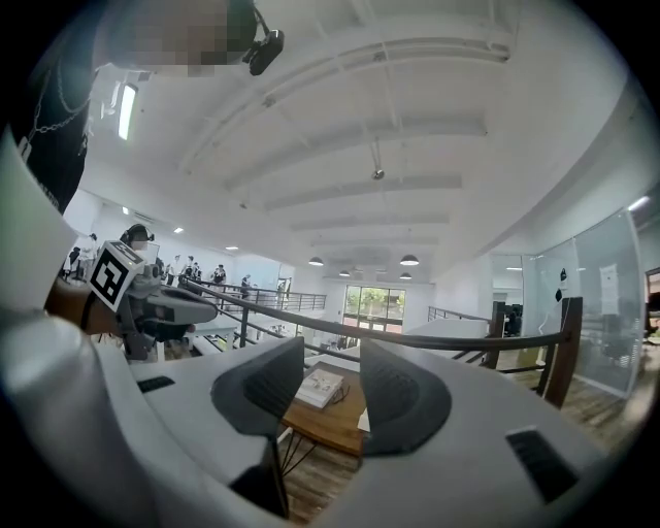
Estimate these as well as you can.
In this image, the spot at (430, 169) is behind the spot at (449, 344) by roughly 1.9 m.
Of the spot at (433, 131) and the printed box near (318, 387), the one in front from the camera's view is the printed box near (318, 387).
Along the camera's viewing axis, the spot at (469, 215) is 2.6 m out.
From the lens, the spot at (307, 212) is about 5.2 m away.
